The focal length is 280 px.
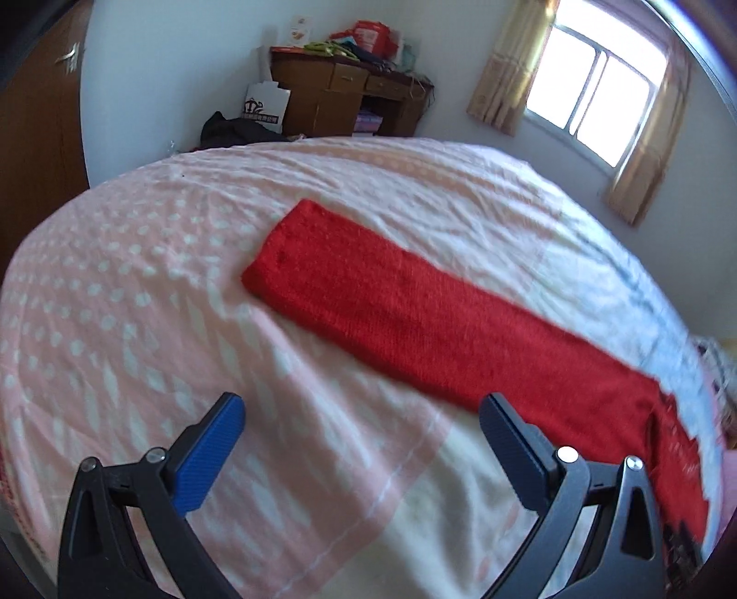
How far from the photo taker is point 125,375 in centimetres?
8.8

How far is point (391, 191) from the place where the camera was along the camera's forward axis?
0.267m

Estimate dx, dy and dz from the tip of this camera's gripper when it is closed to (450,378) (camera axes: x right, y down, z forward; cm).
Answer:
(4.7, -0.3, 0.5)

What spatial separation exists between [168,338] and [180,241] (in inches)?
2.89

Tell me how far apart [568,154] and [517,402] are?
2.163 metres

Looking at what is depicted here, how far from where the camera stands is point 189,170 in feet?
0.691

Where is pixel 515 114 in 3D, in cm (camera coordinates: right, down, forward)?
(109.2, -140.0, 136.8)

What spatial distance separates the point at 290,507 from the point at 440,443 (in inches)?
2.69

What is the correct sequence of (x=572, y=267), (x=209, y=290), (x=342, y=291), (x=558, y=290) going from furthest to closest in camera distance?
(x=572, y=267)
(x=558, y=290)
(x=342, y=291)
(x=209, y=290)

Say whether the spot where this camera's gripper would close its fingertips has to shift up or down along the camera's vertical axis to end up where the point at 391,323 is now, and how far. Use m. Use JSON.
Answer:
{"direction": "up", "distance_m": 0.030}

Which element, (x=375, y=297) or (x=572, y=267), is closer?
(x=375, y=297)

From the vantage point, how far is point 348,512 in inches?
3.34

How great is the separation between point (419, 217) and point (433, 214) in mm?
23

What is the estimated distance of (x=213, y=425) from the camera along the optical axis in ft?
0.258

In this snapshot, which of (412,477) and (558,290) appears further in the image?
(558,290)

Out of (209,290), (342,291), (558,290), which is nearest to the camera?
(209,290)

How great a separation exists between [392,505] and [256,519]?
0.165 ft

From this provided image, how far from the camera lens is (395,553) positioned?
7.6 cm

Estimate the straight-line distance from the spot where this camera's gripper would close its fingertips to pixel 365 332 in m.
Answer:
0.027

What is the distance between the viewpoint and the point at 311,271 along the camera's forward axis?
0.155m

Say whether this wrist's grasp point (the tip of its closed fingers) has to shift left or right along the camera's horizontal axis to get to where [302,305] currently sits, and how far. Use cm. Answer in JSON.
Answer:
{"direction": "left", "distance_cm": 2.7}

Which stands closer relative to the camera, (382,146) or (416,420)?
(416,420)

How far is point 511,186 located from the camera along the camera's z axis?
48.0 cm

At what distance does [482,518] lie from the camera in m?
0.092

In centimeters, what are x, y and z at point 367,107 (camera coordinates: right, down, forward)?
(6.0, -145.2, 158.7)

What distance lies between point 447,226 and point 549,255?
0.620 feet

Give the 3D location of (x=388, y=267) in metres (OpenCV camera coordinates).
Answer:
(0.018, -0.030, 0.179)
